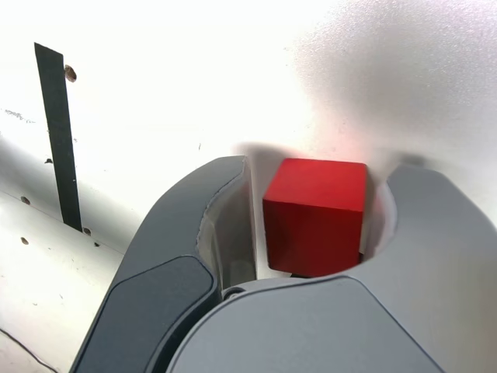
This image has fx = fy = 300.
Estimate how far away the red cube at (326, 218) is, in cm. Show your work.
Real size ≈ 3.8 cm
Endpoints: (264, 215), (362, 221)
Apparent size = √((362 - 264)² + (221 - 215)²) = 98 px
Depth = focal length × real size / apparent size = 300 × 3.8 / 98 = 11.6 cm
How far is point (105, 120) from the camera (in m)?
0.185
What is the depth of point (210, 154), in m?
0.172
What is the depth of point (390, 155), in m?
0.137
